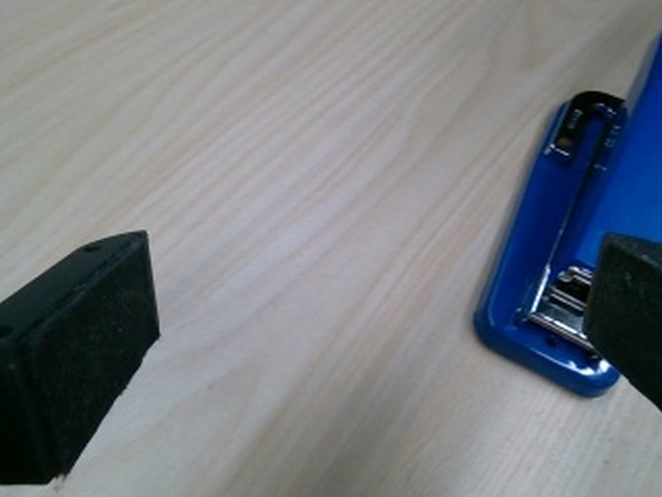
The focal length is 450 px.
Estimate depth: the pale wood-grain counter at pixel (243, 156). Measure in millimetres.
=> about 193 mm
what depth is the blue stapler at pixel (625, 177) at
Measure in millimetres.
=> about 144 mm
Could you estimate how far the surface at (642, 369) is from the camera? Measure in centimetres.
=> about 7.9 cm
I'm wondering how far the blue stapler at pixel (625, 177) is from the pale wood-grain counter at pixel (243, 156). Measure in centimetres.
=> about 14.3 cm
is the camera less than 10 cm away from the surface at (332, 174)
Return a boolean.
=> false
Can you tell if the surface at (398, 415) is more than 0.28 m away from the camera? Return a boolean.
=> false
